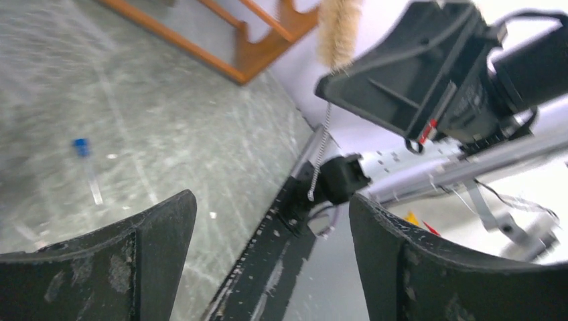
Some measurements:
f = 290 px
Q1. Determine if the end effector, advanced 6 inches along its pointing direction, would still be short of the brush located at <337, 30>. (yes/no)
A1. No.

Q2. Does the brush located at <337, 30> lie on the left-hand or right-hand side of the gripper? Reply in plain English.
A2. With the gripper as reference, the brush located at <337, 30> sits to the right.

